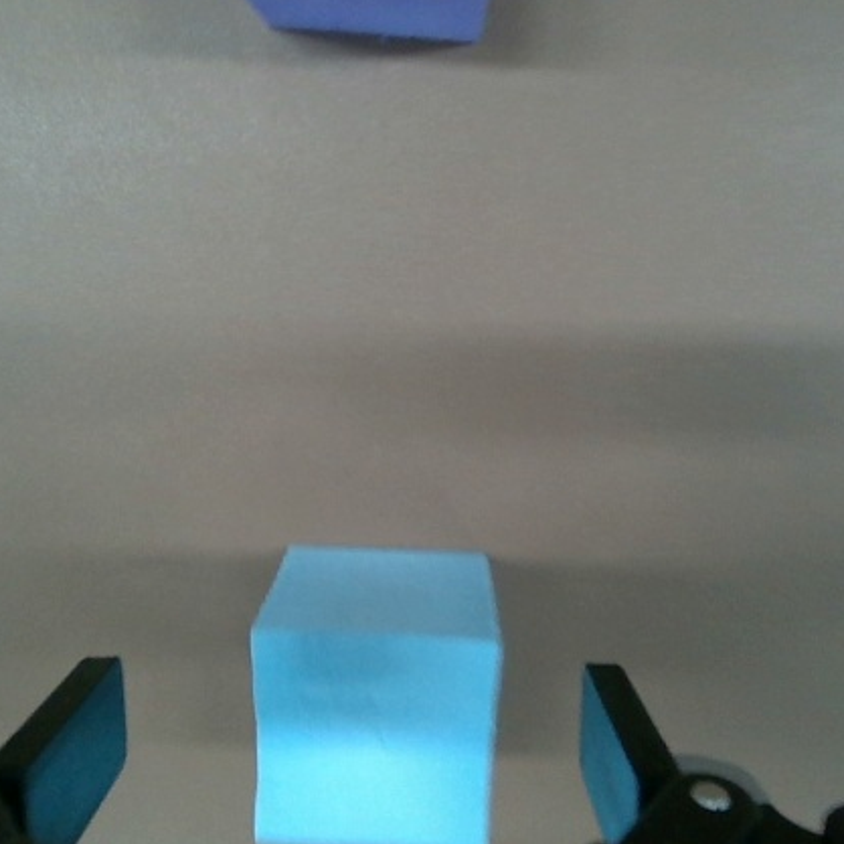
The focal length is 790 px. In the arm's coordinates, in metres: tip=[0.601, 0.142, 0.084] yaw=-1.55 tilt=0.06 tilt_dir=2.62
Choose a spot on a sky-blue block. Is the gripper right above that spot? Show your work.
Sky-blue block: at (373, 644)
Where the gripper would land: (373, 602)
Error right in the picture ≈ 0.001 m
Error up in the picture ≈ -0.006 m
Picture right, in the arm's axes = (cos(yaw), sin(yaw)) = (cos(-1.55), sin(-1.55)) = (0.021, -1.000)
Picture up, in the arm's axes = (-sin(yaw), cos(yaw)) = (1.000, 0.021)
Move = error right × picture right + error up × picture up = 0.001 × (0.021, -1.000) + (-0.006) × (1.000, 0.021) = (-0.006, -0.001) m
Target = tip + move = (0.601, 0.142) + (-0.006, -0.001) = (0.595, 0.141) m
Distance to move = √((-0.006)² + (-0.001)²) = 0.006 m
Lined up (within 0.02 m)? 0.006 < 0.02, so yes
